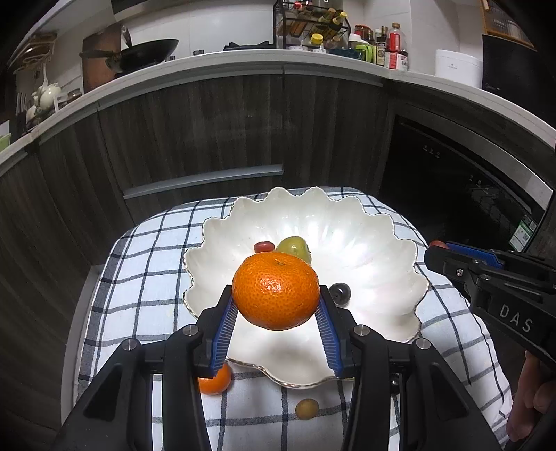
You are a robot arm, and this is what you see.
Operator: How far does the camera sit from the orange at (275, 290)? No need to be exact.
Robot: ~92 mm
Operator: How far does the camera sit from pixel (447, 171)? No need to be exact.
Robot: ~430 mm
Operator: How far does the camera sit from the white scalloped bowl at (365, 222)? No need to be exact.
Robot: ~303 mm
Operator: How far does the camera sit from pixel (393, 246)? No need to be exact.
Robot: ~263 mm
